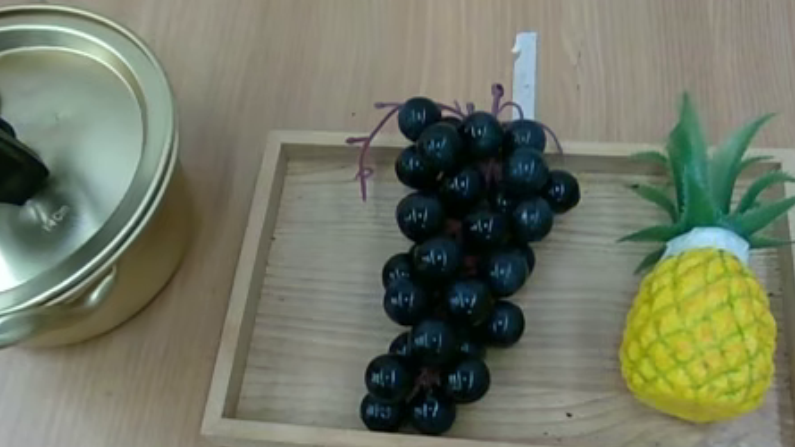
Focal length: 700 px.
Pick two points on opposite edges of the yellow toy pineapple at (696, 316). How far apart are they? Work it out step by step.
Physical span ≈ 12.0 cm
Endpoints: (680, 417), (724, 141)
Span in pixels = √((724 − 680)² + (417 − 141)²) = 279 px
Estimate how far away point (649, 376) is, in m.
0.26
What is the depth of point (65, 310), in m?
0.28
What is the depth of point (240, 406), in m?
0.32
